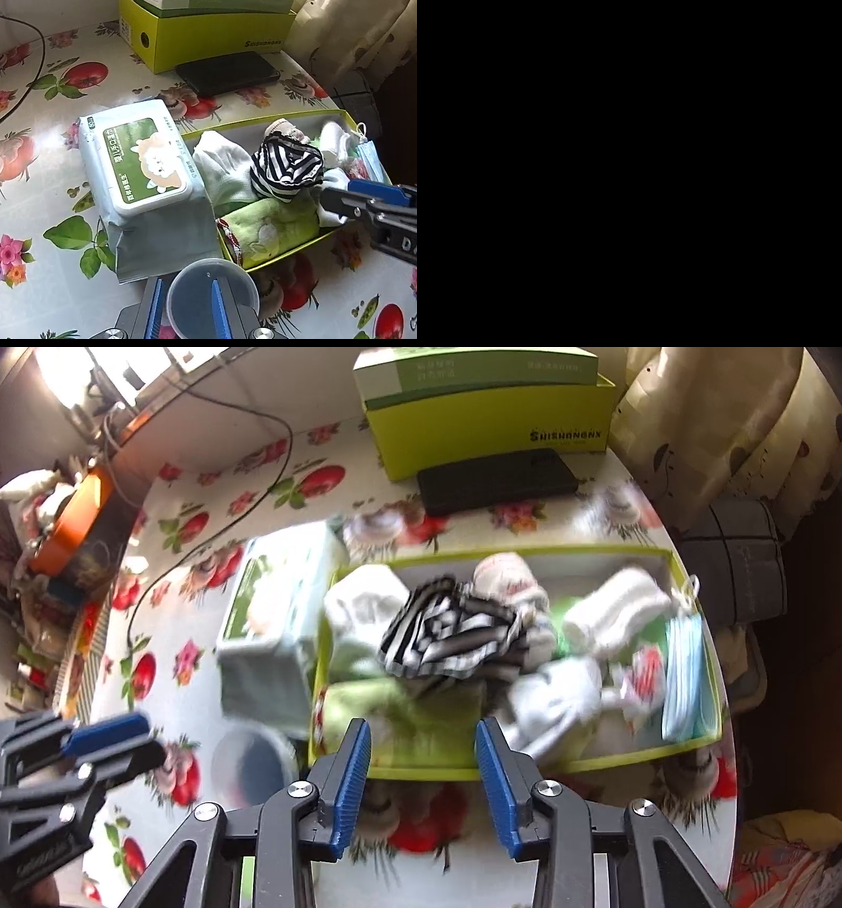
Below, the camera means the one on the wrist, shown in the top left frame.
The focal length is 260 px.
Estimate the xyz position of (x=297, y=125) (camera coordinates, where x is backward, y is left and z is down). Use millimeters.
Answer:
(-348, -123, -64)

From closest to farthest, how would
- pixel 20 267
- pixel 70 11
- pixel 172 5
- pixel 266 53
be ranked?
1. pixel 20 267
2. pixel 172 5
3. pixel 70 11
4. pixel 266 53

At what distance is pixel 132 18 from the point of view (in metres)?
0.35

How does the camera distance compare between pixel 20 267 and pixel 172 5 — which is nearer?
pixel 20 267

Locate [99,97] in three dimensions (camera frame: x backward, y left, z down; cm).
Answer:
(-32.8, 14.5, -10.4)

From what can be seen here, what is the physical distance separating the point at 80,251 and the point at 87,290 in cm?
3.8

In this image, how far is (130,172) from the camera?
0.665 ft

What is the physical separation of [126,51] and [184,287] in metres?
0.38

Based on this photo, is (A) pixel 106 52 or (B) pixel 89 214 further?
(A) pixel 106 52

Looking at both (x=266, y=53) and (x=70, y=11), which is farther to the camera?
(x=266, y=53)

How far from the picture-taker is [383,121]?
0.83m

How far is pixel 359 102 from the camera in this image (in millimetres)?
707

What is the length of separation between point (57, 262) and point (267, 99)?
0.36 meters

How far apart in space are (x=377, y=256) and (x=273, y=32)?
1.313 ft

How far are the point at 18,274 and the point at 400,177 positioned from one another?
1.17 m

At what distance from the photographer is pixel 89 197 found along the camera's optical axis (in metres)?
0.25

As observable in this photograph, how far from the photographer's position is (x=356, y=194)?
0.528 feet

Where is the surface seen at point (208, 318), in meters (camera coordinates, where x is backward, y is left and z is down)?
(-0.165, -0.001, 0.106)

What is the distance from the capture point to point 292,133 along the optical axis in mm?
294

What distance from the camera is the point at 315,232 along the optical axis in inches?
10.06

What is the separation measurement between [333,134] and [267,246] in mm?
195

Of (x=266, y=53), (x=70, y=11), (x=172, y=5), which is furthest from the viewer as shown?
(x=266, y=53)

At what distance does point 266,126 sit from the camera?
32.0 centimetres
